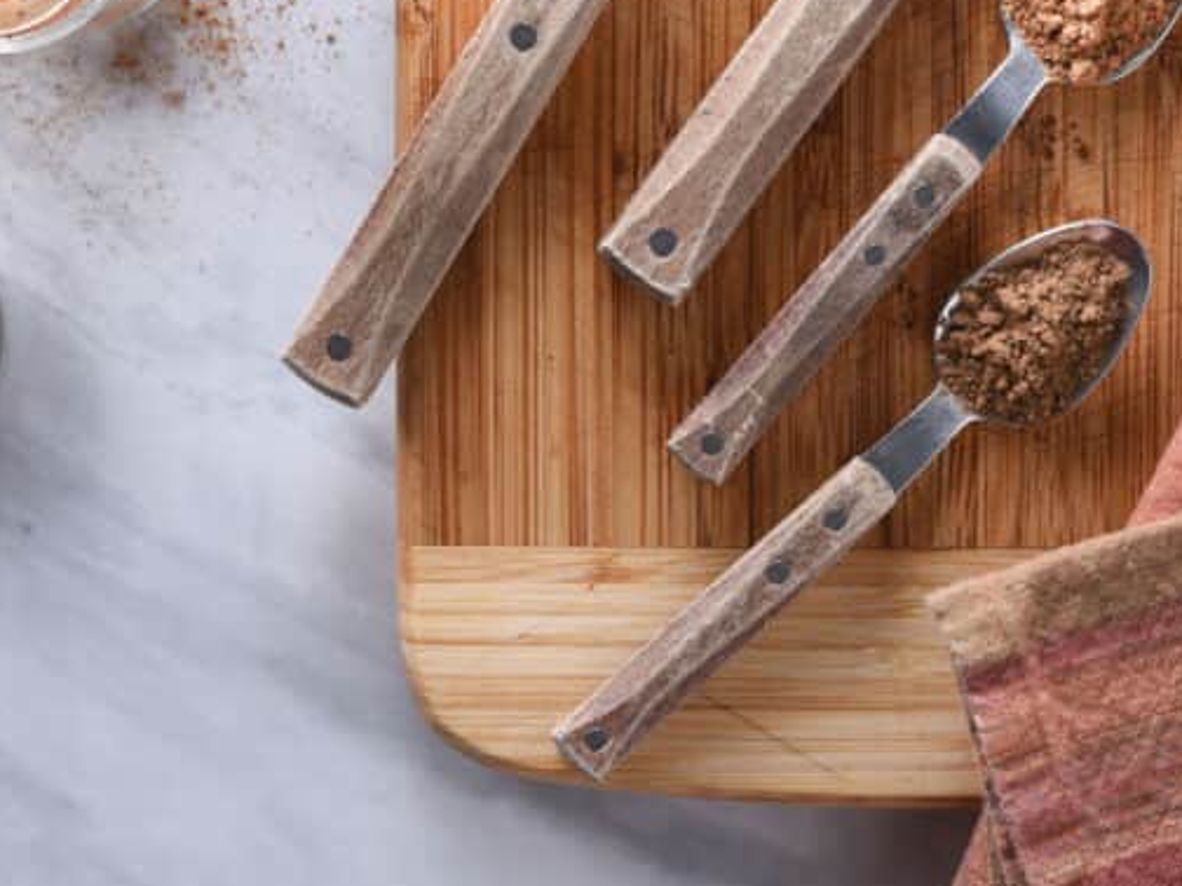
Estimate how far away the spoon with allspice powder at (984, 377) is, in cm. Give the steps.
Endpoints: (585, 777), (1131, 231)
Real size ≈ 12.4 cm
Size in pixels = √((1131 - 585)² + (777 - 231)²) = 772 px
Focal length ≈ 3810 px
Distance = focal length · real size / size in pixels = 3810 · 12.4 / 772 = 61.2 cm
